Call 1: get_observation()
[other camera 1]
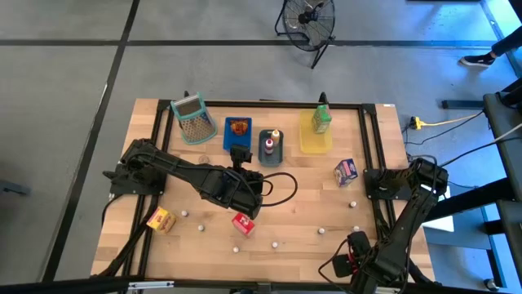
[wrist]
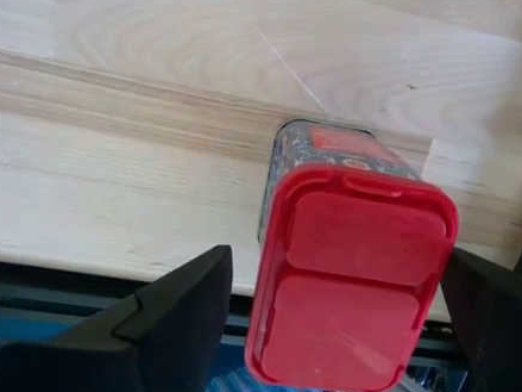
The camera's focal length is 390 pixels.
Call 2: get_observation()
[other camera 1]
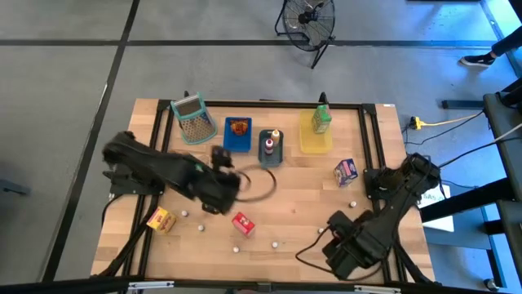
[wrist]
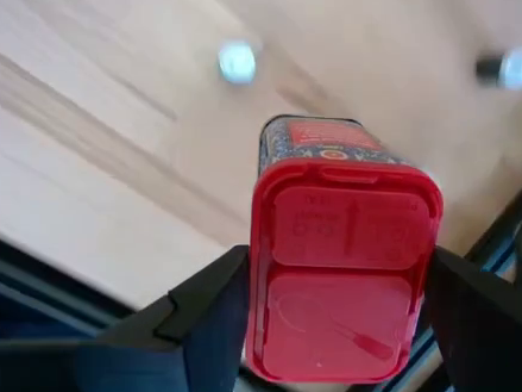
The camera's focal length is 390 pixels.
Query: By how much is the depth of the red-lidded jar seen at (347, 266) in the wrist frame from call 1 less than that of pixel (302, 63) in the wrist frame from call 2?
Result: 0.13m
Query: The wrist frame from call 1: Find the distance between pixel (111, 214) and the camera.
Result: roughly 0.18m
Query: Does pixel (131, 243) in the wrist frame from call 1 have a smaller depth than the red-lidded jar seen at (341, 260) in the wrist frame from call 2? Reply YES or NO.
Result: NO
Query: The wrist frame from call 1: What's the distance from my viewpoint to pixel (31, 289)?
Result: roughly 0.19m
